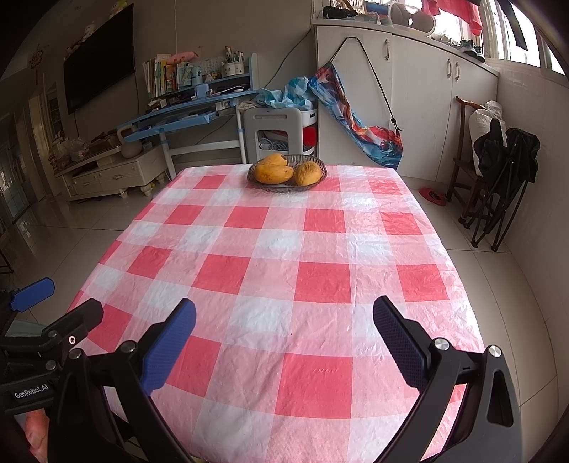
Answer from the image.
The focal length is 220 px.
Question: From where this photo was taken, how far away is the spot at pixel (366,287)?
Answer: 20.7 centimeters from the camera.

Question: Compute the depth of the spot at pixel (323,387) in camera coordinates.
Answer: Estimated at 13.6 centimeters.

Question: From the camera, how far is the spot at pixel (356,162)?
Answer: 114.2 centimeters from the camera.

